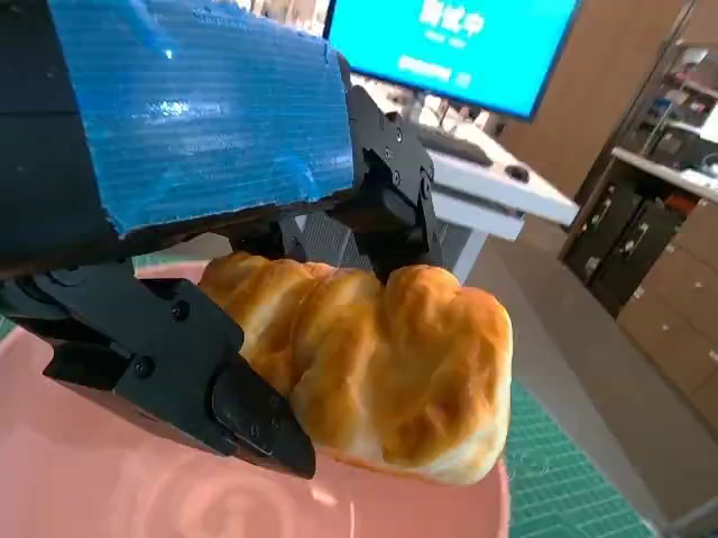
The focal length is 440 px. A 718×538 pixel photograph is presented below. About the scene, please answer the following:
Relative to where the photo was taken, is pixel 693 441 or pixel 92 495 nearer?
pixel 92 495

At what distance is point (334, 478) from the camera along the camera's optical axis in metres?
0.235

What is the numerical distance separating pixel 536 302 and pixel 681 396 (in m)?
0.724

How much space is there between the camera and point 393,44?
1067 mm

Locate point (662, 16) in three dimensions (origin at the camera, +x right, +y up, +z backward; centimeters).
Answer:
(181.5, 152.4, -259.7)

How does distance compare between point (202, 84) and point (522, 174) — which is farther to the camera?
point (522, 174)

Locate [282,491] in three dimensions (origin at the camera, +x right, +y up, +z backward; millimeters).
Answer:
(-40, -116, -231)

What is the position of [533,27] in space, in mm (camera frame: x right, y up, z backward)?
(427, 595, -1059)

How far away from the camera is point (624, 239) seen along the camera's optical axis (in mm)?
2554

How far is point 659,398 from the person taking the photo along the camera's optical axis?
181.8 cm

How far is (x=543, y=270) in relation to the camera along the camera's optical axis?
2.739 m

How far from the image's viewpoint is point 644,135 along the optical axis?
278.6 centimetres

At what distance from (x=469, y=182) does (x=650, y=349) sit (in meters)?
1.667

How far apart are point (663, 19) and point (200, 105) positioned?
346.6 centimetres

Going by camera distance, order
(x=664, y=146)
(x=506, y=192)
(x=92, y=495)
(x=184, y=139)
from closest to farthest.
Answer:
(x=184, y=139) < (x=92, y=495) < (x=506, y=192) < (x=664, y=146)

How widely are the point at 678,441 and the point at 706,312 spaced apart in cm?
63.5

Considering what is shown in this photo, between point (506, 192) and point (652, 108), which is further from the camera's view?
point (652, 108)

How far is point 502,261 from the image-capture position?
263.5 centimetres

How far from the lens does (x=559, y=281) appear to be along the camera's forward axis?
2665 millimetres

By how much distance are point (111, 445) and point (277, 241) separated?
134 mm

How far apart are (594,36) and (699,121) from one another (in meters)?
0.837

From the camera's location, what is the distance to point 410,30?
1.055 m

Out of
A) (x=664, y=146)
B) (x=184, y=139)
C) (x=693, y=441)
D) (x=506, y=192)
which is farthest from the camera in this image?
(x=664, y=146)
